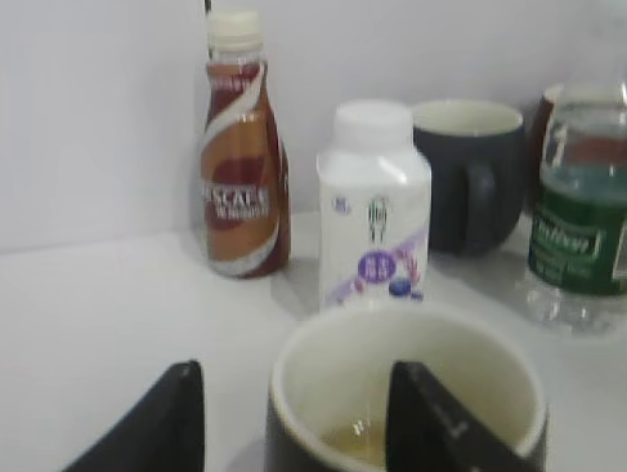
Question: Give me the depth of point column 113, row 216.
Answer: 459 mm.

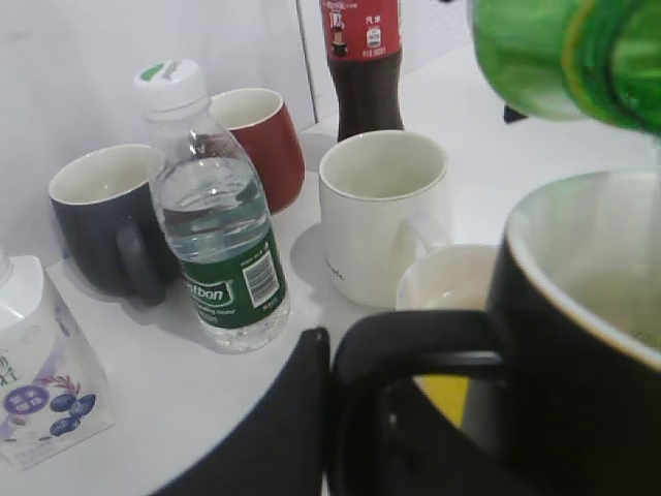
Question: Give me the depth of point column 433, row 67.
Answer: 630 mm.

